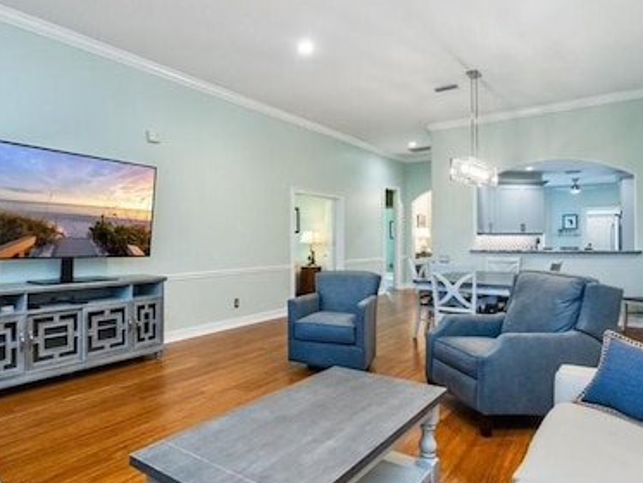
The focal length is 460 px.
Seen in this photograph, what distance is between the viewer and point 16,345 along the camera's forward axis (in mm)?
3227

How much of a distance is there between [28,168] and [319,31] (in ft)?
8.92

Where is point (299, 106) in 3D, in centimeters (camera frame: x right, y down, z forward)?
(-35, -186, 635)

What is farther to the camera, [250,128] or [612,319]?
[250,128]

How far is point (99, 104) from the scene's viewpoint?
166 inches

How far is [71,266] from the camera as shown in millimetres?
3859

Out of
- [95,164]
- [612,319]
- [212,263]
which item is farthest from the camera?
[212,263]

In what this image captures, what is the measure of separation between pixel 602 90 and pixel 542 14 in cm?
270

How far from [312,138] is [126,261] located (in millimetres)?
3804

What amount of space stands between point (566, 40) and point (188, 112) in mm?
3815

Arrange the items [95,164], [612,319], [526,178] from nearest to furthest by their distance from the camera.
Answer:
[612,319] → [95,164] → [526,178]

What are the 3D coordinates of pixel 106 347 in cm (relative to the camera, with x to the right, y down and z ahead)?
(-189, 92, 384)

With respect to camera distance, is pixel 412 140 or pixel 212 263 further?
pixel 412 140

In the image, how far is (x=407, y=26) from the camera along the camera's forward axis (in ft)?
13.4

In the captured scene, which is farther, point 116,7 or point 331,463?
point 116,7

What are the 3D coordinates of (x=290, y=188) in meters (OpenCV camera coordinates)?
(-0.50, -0.78, 6.83)

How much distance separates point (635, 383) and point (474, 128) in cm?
521

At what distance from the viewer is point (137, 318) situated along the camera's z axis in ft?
13.5

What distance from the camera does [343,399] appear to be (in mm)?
2202

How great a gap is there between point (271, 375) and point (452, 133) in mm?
5056

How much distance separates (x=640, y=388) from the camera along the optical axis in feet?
6.62

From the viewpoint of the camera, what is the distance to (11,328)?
10.5ft

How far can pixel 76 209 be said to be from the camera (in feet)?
12.5
